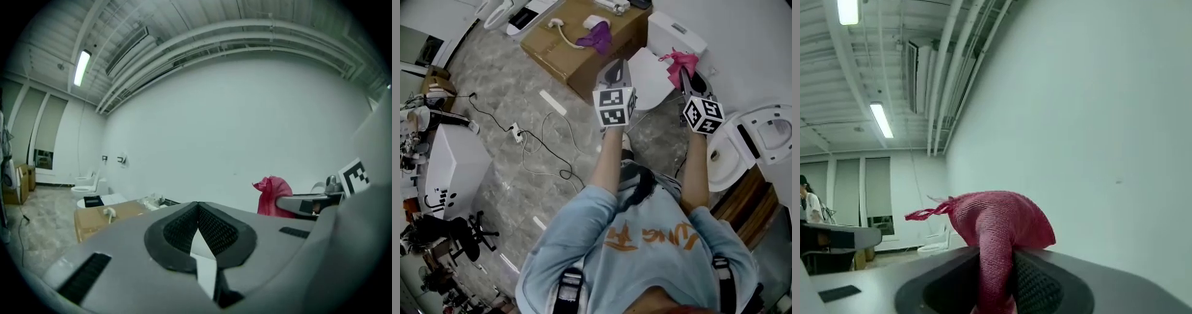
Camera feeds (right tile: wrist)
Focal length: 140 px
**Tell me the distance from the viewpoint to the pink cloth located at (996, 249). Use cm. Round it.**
Approximately 8 centimeters.

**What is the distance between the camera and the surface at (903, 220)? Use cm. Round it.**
Approximately 312 centimeters.

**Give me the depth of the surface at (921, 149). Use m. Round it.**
Approximately 3.94 meters.

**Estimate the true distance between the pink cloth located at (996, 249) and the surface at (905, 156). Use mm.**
Approximately 4405 millimeters.

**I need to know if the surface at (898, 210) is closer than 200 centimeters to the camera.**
No.

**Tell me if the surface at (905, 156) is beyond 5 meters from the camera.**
No.

